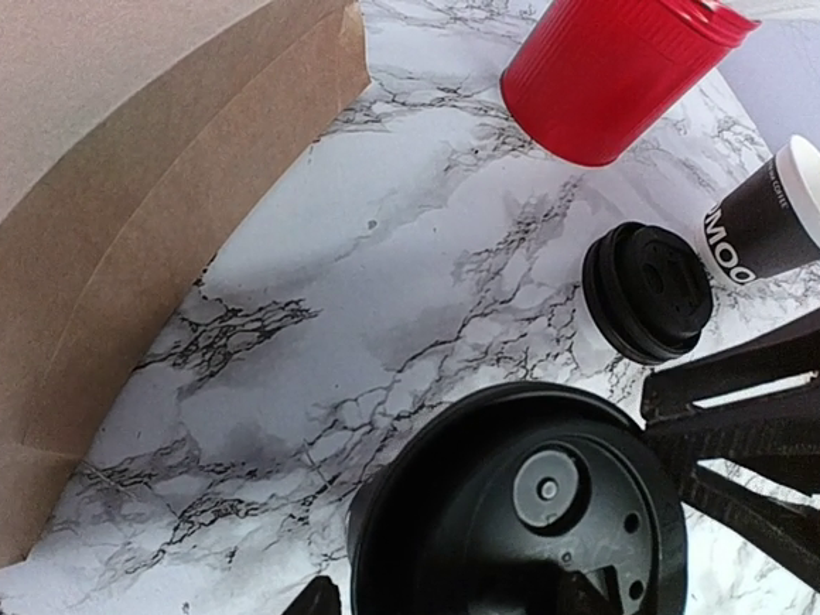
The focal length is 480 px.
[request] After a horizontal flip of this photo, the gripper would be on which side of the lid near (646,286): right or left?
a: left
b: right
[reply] b
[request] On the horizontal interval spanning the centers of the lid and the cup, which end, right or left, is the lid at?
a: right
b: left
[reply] b
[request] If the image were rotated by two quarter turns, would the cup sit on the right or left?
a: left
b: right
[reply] a
